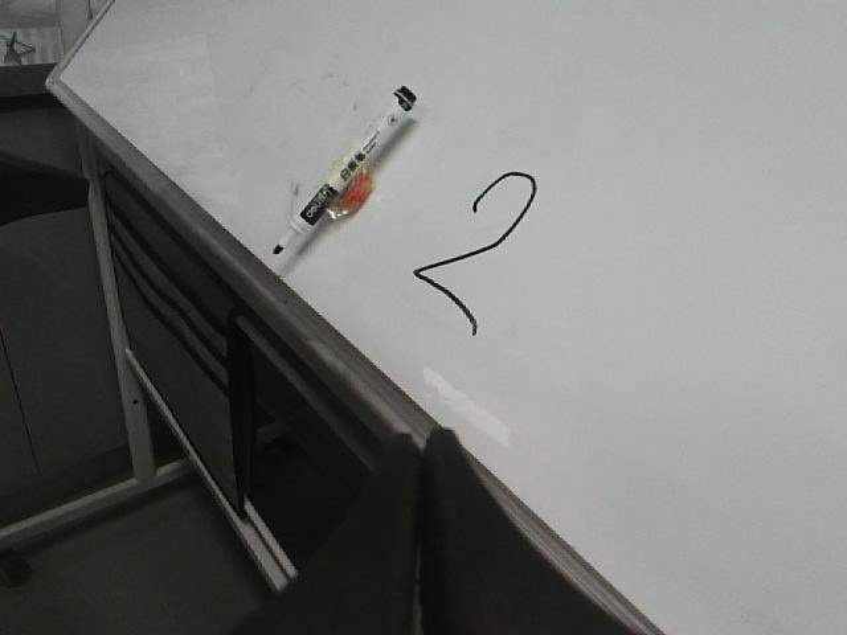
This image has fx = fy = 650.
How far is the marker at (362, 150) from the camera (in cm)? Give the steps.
Actual size ≈ 13.4 cm
Edges: (276, 253), (411, 93)
Size in pixels = sqrt((411 - 276)^2 + (253 - 93)^2) = 209 px
Depth = focal length * actual size / size in pixels = 650 * 13.4 / 209 = 41.7 cm
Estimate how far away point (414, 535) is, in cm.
8.2
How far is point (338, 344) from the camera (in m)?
0.391
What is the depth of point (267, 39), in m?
0.569
